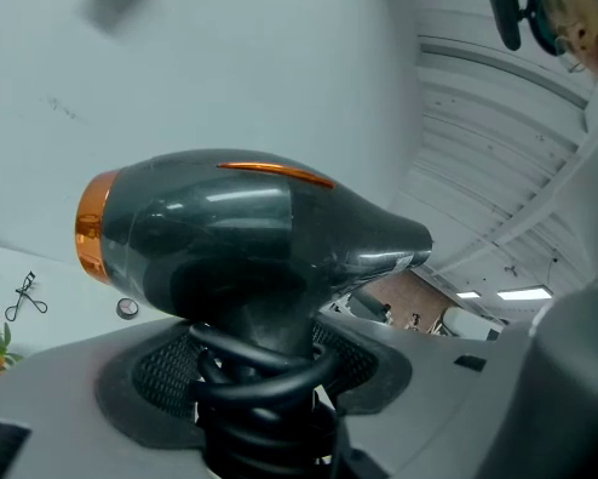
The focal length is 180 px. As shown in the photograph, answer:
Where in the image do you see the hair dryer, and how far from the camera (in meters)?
(241, 246), 0.068 meters

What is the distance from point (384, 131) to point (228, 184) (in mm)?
1094

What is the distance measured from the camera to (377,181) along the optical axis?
1141mm

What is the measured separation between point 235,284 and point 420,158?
251.7 cm

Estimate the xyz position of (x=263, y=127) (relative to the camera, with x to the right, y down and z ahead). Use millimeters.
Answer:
(-82, -281, 404)

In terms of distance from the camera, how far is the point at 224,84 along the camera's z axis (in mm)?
279

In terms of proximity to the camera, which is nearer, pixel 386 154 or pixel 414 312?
pixel 386 154

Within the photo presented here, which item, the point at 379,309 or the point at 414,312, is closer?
the point at 379,309

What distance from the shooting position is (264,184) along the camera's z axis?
72mm

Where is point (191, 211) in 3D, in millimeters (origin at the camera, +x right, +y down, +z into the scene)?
(-39, -10, 59)

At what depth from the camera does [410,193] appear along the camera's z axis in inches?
98.52

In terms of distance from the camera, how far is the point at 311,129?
51.8 centimetres

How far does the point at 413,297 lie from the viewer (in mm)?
5287

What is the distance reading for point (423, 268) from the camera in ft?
17.519

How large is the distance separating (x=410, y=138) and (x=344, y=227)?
5.424 feet

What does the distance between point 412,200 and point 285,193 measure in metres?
3.096

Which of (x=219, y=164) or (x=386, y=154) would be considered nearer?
(x=219, y=164)

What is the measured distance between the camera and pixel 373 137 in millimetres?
819
